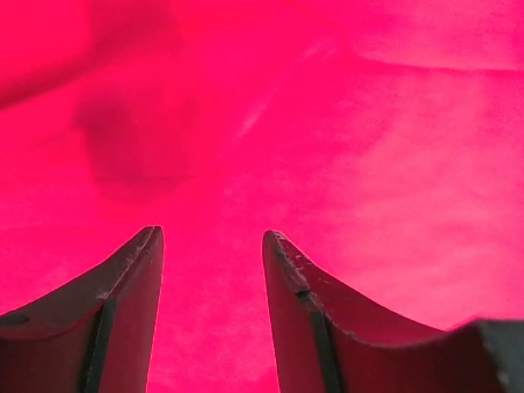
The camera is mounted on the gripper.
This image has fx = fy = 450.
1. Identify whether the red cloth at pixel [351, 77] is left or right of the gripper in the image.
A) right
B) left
A)
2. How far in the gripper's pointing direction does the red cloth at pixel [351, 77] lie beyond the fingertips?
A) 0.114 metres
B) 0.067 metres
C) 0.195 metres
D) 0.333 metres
B)
